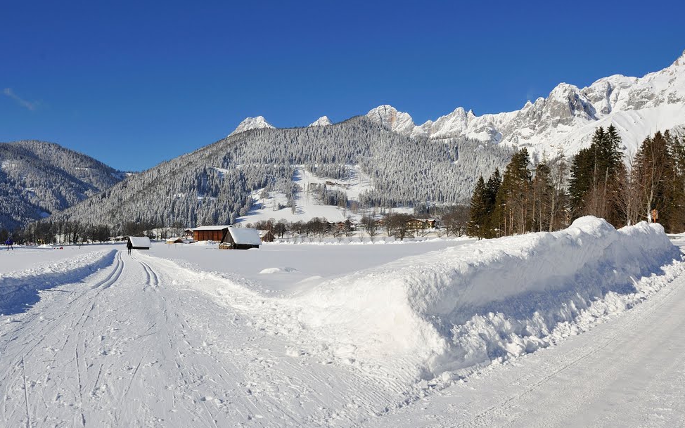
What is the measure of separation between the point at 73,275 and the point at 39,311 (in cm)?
1200

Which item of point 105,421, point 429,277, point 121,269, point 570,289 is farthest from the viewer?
point 121,269

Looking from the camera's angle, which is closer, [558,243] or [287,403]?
[287,403]

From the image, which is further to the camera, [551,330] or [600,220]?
[600,220]

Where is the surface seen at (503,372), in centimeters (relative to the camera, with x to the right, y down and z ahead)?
(249, 244, 600)

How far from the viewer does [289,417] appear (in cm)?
465

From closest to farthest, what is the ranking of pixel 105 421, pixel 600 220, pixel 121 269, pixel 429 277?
1. pixel 105 421
2. pixel 429 277
3. pixel 600 220
4. pixel 121 269

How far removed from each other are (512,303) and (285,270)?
13.8 m

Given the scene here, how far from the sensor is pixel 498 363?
6.33 metres

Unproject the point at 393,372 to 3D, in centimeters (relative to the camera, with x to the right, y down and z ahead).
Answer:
(77, 240, 589)

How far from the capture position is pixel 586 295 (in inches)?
389

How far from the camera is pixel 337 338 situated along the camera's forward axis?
24.0ft

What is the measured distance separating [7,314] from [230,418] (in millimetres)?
9490

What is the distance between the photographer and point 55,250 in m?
73.5

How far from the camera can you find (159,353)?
22.6ft

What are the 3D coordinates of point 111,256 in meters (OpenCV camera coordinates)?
(-26.15, 4.87, 44.48)

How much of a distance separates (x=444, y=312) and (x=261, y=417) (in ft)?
12.5

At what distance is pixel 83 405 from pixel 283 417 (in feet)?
8.18

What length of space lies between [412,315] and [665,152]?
51004 millimetres

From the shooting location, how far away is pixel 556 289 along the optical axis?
9679 mm

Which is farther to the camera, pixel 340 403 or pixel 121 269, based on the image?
pixel 121 269

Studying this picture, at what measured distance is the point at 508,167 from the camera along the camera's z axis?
177ft

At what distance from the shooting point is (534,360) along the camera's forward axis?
6406 mm
